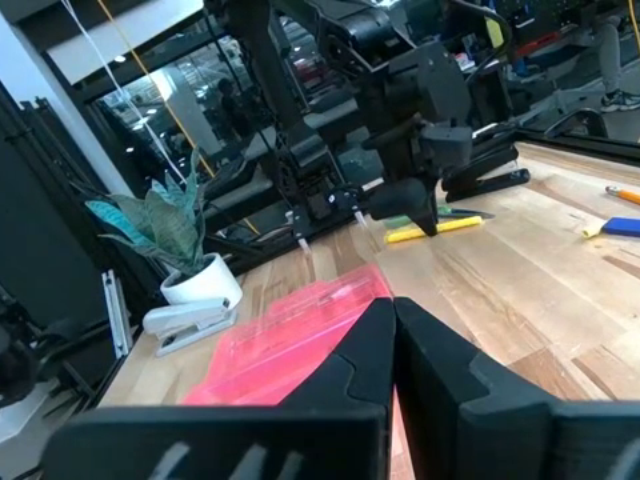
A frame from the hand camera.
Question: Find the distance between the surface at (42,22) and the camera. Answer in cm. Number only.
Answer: 322

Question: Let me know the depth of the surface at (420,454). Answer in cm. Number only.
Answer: 8

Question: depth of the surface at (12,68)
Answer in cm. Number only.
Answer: 311

